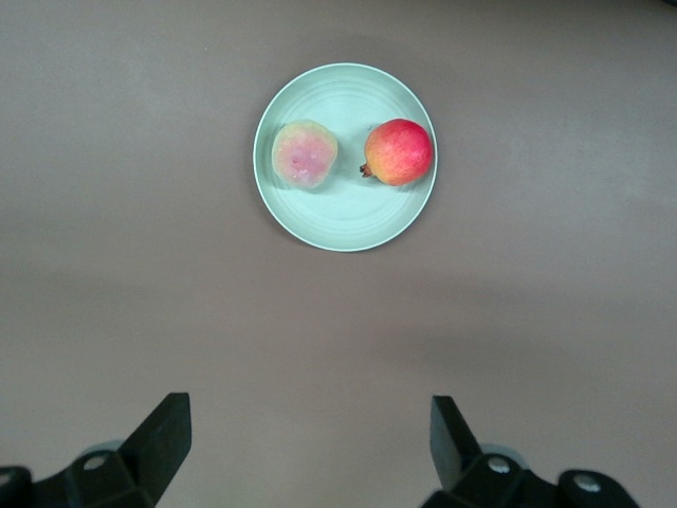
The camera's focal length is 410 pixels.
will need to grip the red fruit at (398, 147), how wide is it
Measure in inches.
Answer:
3.1 inches
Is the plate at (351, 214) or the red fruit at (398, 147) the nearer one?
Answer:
the red fruit
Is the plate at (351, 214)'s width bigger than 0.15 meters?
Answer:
yes
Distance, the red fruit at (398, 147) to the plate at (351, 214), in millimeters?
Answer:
115 millimeters
